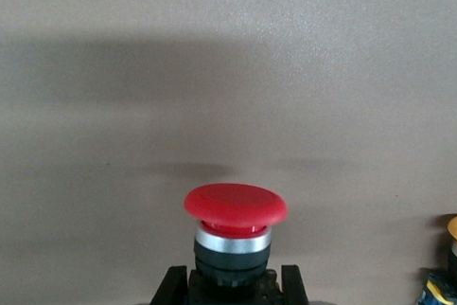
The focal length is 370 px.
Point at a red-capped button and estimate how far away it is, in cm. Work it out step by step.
Pixel: (235, 210)
Endpoints: (186, 210), (286, 210)
Apparent size = 286 - 186 = 100 px
True size ≈ 3.6 cm
Distance from the camera = focal length · true size / apparent size = 370 · 3.6 / 100 = 13.3 cm
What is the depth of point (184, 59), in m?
0.17
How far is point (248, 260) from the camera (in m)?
0.13
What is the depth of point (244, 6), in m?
0.17
